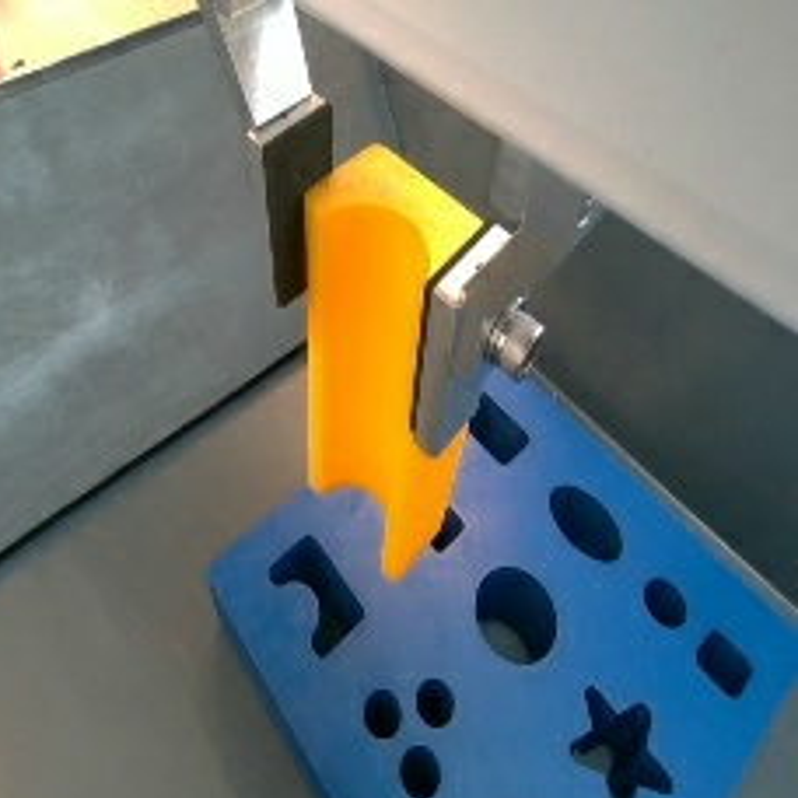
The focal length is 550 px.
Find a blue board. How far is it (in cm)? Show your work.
Location: (568, 687)
Edges: (321, 794), (716, 554)
Size in pixels = sqrt((716 - 321)^2 + (794 - 554)^2) = 462 px
Real size ≈ 24.1 cm
Distance from the camera = focal length * real size / size in pixels = 550 * 24.1 / 462 = 28.7 cm
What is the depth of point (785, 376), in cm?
32.2
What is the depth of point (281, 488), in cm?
38.9
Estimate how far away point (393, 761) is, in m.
0.254
